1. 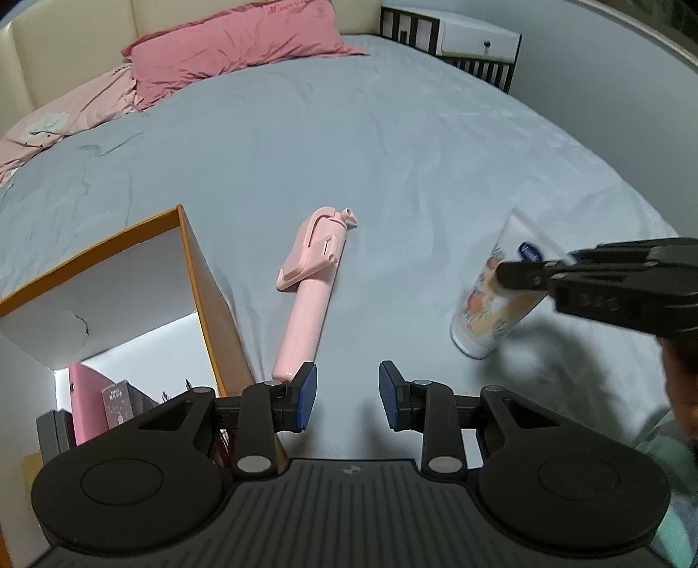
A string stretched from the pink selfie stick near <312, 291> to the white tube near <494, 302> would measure 14 cm.
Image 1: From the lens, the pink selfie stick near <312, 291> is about 26 cm away.
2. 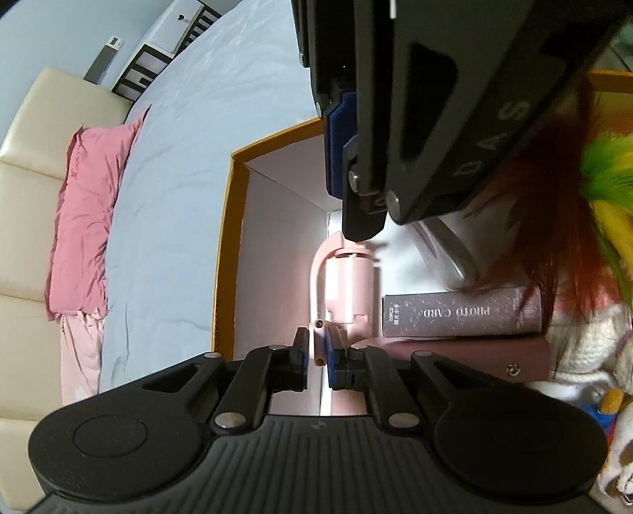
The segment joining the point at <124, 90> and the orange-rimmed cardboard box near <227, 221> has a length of 138 cm.
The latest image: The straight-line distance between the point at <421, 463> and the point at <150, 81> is 143 cm.
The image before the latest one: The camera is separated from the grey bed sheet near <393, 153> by 43 cm.
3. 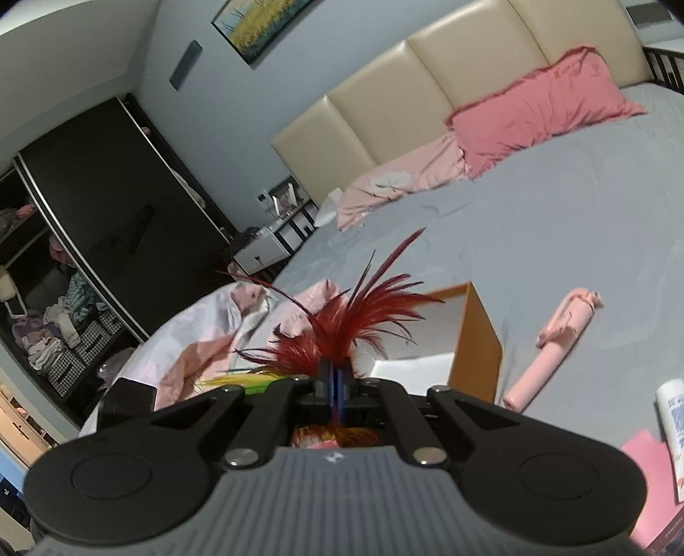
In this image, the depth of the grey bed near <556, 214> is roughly 50 cm.
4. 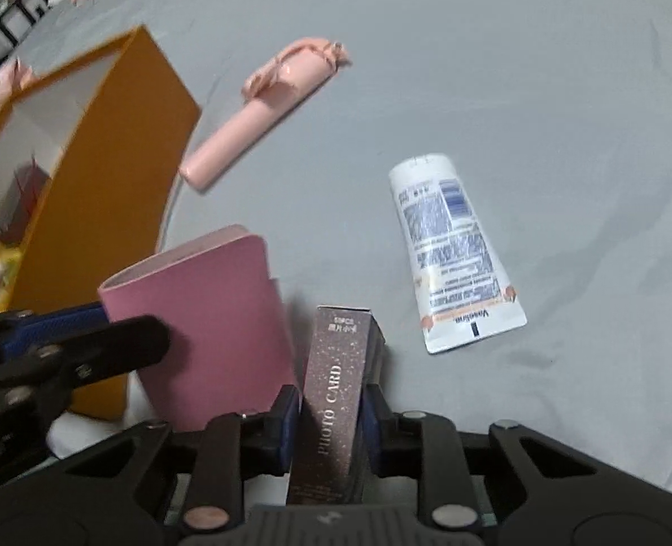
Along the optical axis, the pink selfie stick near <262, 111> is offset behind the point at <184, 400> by 16 cm.
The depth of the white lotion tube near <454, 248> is 23 cm.
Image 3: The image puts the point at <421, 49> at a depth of 98 cm.
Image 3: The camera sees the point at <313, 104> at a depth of 141 cm.
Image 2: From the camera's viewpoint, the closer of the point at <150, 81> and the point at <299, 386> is the point at <299, 386>.
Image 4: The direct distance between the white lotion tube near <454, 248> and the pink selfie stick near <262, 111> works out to 20 cm.
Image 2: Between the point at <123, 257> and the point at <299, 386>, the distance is 63 cm.
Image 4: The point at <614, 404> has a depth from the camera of 19 cm.
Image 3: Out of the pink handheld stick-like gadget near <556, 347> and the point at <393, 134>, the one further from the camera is the point at <393, 134>.
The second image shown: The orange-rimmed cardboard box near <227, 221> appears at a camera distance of 16 cm.
